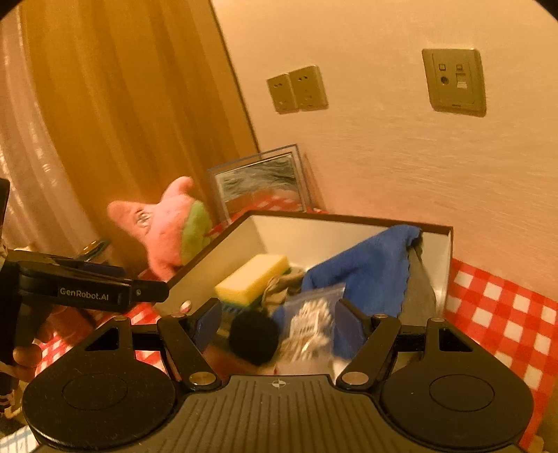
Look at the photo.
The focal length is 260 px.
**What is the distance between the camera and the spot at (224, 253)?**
0.429 meters

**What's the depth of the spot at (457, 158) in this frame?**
0.290 meters

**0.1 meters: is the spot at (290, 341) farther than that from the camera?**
yes

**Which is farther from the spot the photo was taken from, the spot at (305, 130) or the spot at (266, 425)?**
the spot at (305, 130)

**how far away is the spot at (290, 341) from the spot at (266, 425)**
0.273 meters

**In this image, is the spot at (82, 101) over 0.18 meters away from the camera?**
yes

